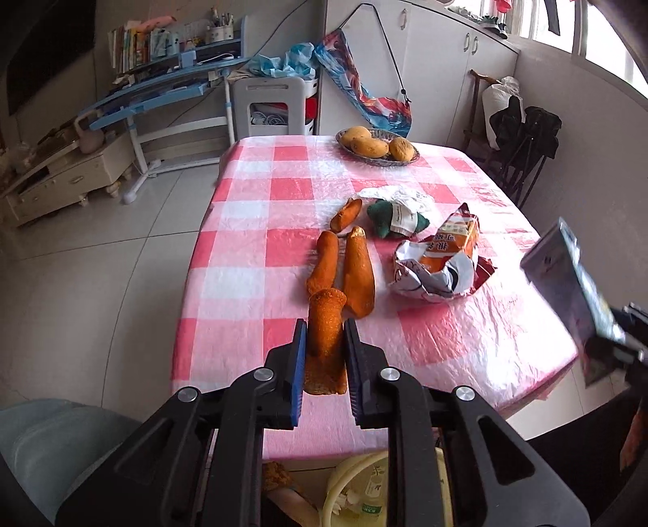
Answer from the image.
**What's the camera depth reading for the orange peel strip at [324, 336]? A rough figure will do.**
roughly 10 centimetres

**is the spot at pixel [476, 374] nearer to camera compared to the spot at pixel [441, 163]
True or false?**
true

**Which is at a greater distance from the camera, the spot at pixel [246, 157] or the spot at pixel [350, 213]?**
the spot at pixel [246, 157]

